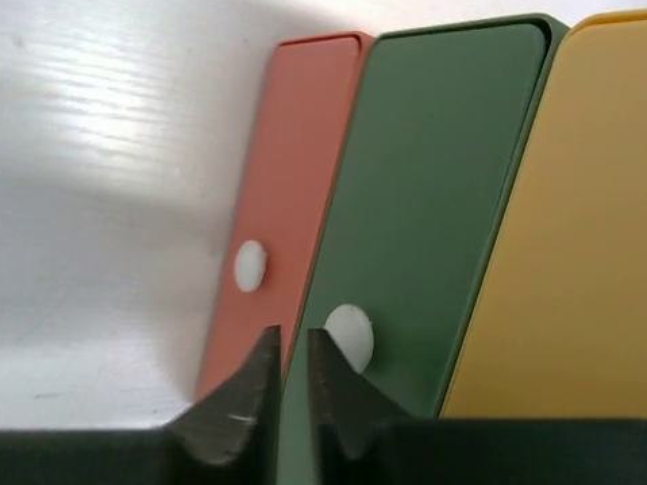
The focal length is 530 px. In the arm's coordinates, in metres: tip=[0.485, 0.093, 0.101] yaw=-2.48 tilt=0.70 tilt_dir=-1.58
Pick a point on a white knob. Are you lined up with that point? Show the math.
White knob: at (349, 324)
Where the gripper would land if it went straight down: (178, 240)
Gap right in the image ≈ 0.020 m
Gap up in the image ≈ -0.002 m
Image right, in the arm's axes = (cos(yaw), sin(yaw)) = (cos(-2.48), sin(-2.48)) = (-0.789, -0.614)
Image up, in the arm's axes = (-sin(yaw), cos(yaw)) = (0.614, -0.789)
Move = gap right × image right + gap up × image up = 0.020 × (-0.789, -0.614) + (-0.002) × (0.614, -0.789) = (-0.017, -0.011) m
New position = tip + move = (0.485, 0.093) + (-0.017, -0.011) = (0.468, 0.082) m
Distance to move = √((-0.017)² + (-0.011)²) = 0.02025 m
Lined up (within 0.02 m)? 0.02025 ≥ 0.02, so no
